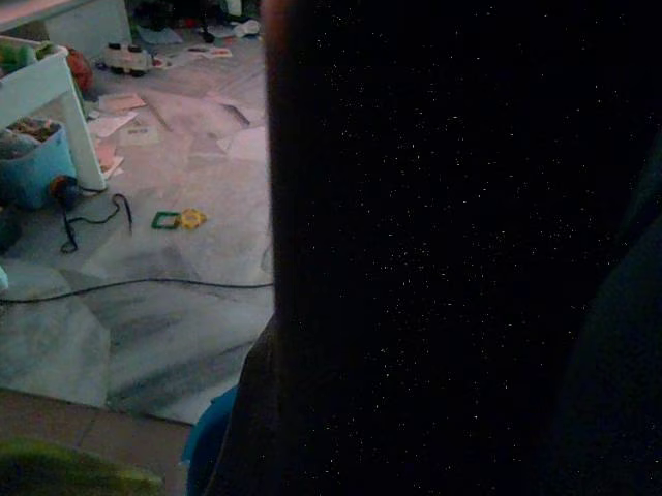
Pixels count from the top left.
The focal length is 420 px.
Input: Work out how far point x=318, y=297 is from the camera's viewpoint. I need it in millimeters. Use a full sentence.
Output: Point x=318, y=297 is at a depth of 67 millimeters.
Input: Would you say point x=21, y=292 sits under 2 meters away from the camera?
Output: Yes.
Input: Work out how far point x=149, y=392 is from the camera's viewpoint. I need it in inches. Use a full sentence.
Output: Point x=149, y=392 sits 33.0 inches from the camera.
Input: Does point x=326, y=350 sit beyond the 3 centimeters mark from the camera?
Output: Yes.
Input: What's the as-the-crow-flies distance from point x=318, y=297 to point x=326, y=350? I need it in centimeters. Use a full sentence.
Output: Point x=318, y=297 and point x=326, y=350 sit about 1.0 centimeters from each other.
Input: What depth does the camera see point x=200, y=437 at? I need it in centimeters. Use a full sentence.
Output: The camera is separated from point x=200, y=437 by 53.6 centimeters.
